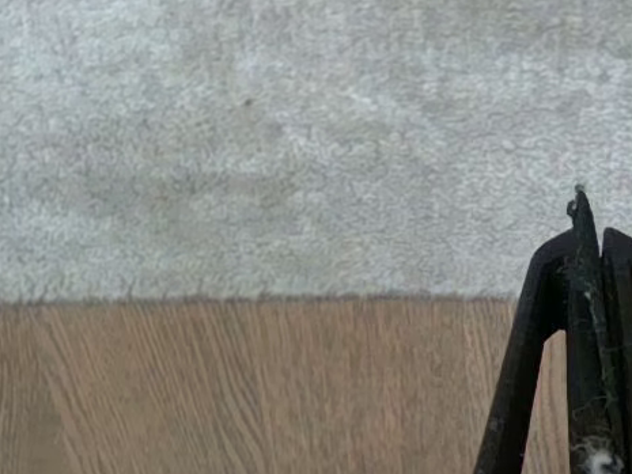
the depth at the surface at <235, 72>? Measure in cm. Roughly 47.4cm.
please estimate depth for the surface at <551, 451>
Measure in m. That's 0.510m.
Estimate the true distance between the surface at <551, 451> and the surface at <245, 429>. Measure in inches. It comes to 7.4in.
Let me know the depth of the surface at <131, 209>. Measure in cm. The surface at <131, 209> sits about 51.4cm away.
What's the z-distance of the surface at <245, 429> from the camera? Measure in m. It's roughly 0.561m from the lens.
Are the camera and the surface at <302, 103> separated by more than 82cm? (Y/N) N.
